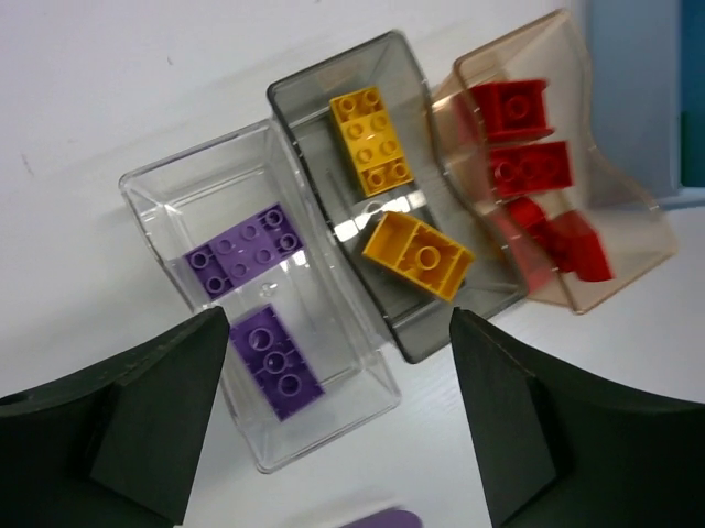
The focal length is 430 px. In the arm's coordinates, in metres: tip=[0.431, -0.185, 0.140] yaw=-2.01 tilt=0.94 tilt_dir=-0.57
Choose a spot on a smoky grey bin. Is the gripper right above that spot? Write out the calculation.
Smoky grey bin: pixel (321, 92)
Spot straight below the gripper: (310, 305)
Error right in the image: about 0.004 m
Error up in the image: about 0.121 m
Image right, in the arm's axes = (cos(yaw), sin(yaw)) = (cos(-2.01), sin(-2.01)) = (-0.425, -0.905)
Image up, in the arm's axes = (-sin(yaw), cos(yaw)) = (0.905, -0.425)
Move = error right * image right + error up * image up = 0.004 * (-0.425, -0.905) + 0.121 * (0.905, -0.425) = (0.108, -0.055) m
New position = tip + move = (0.431, -0.185) + (0.108, -0.055) = (0.539, -0.240) m
Length of the move = sqrt(0.108^2 + (-0.055)^2) = 0.121 m
Lined up (within 0.02 m)? 0.121 >= 0.02, so no
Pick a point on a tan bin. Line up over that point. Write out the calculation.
Tan bin: pixel (622, 215)
Spot straight below the gripper: (310, 305)
Error right in the image: about 0.225 m
Error up in the image: about 0.062 m
Image right, in the arm's axes = (cos(yaw), sin(yaw)) = (cos(-2.01), sin(-2.01)) = (-0.425, -0.905)
Image up, in the arm's axes = (-sin(yaw), cos(yaw)) = (0.905, -0.425)
Move = error right * image right + error up * image up = 0.225 * (-0.425, -0.905) + 0.062 * (0.905, -0.425) = (-0.040, -0.230) m
New position = tip + move = (0.431, -0.185) + (-0.040, -0.230) = (0.391, -0.415) m
Length of the move = sqrt((-0.040)^2 + (-0.230)^2) = 0.233 m
Lined up to begin with (within 0.02 m)? 0.233 >= 0.02, so no
